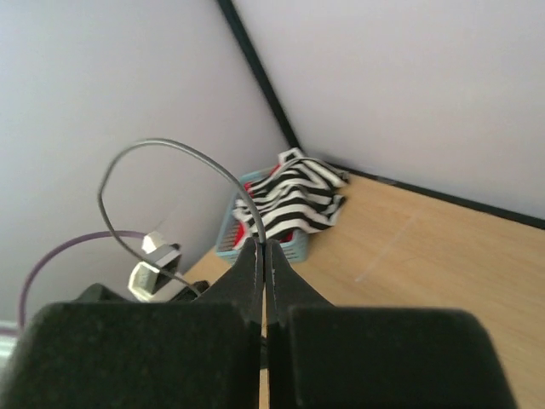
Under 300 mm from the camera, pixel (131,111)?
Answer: no
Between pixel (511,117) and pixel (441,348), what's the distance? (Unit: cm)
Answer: Estimated: 62 cm.
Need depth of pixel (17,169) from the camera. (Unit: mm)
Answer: The depth is 649 mm.
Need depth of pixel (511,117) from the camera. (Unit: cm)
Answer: Roughly 52 cm.
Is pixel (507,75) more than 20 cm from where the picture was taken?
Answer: yes
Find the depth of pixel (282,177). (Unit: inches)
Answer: About 32 in.
